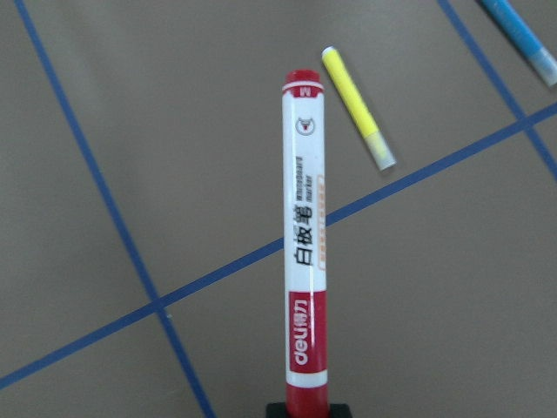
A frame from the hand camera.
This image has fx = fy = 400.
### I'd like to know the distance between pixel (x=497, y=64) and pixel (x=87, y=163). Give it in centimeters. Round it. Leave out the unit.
42

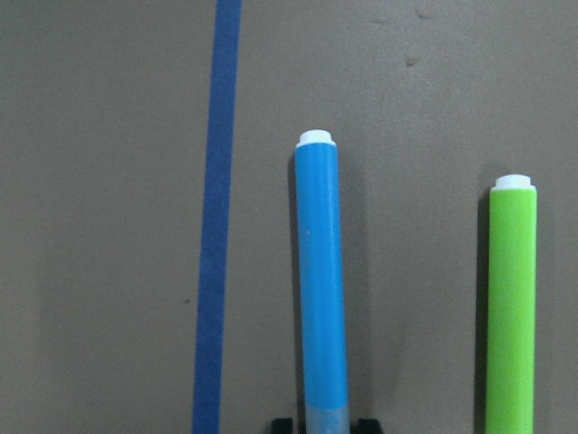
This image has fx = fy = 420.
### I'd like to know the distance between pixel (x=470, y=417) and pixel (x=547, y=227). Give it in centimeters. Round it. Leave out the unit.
8

